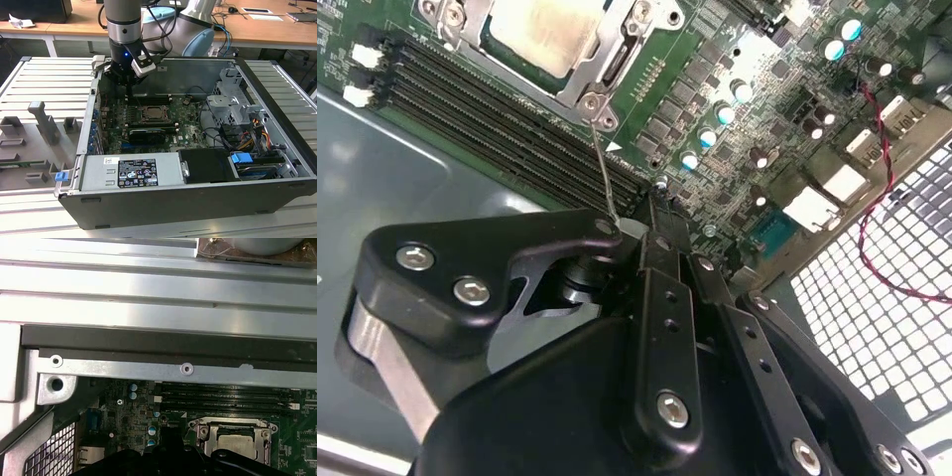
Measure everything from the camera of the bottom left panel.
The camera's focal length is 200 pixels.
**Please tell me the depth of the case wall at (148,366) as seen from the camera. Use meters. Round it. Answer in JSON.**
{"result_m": 0.07}

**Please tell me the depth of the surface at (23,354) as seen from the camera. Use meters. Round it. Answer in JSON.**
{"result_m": 0.08}

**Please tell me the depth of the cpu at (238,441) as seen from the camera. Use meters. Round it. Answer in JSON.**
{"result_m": 0.21}

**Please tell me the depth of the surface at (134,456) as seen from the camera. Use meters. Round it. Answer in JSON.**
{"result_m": 0.11}

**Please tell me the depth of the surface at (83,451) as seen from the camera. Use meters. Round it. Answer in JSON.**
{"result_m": 0.19}

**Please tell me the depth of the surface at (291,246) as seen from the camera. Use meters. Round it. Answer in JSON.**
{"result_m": 0.25}

